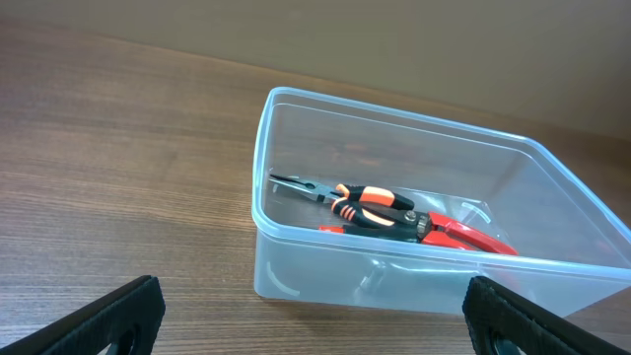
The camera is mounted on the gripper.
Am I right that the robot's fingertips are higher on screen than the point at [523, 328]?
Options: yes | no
yes
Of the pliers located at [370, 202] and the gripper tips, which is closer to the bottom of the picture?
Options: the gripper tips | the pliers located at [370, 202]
the gripper tips
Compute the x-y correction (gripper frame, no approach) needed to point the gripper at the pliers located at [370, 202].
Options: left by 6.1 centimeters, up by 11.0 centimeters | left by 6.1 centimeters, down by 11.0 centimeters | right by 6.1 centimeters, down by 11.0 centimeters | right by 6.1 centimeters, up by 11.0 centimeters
right by 6.1 centimeters, down by 11.0 centimeters
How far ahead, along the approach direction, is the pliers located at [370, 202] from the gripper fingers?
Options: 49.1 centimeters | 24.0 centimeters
24.0 centimeters
